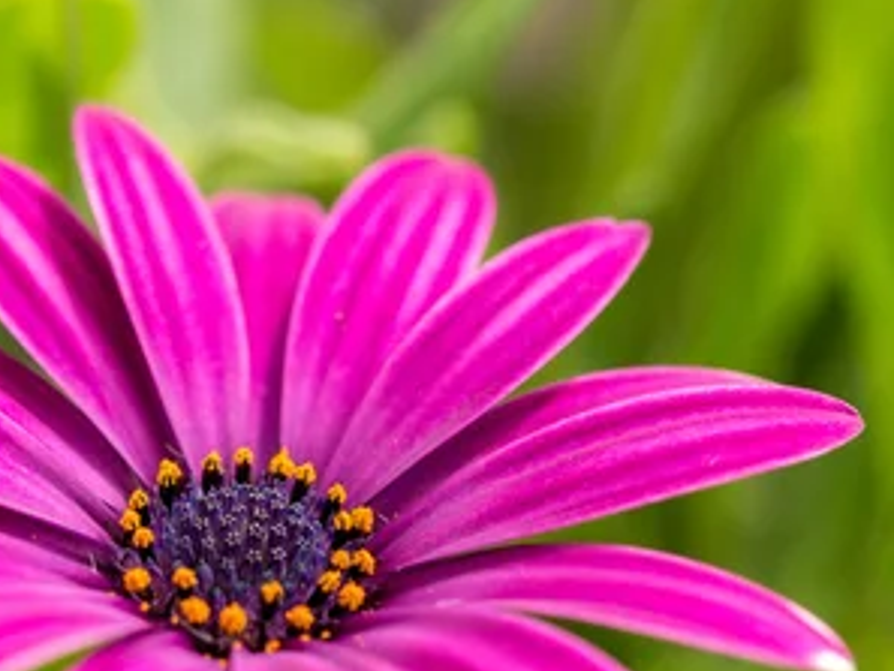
Need the magenta petal at 600,464's length. Give it in cm. Write numbers in words. two centimetres
